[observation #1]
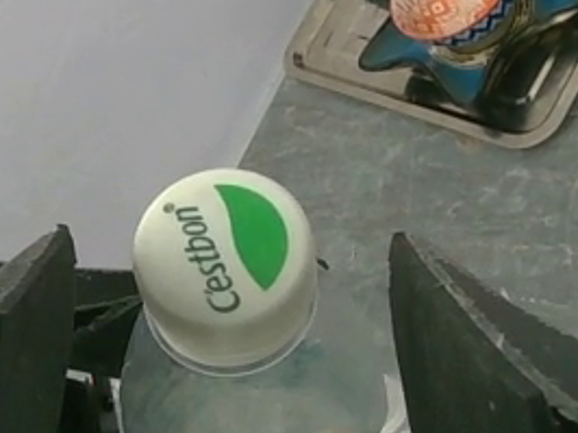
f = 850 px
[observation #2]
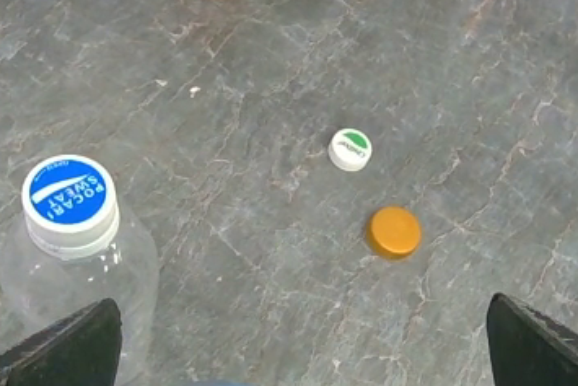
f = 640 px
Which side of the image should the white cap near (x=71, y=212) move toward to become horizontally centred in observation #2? right
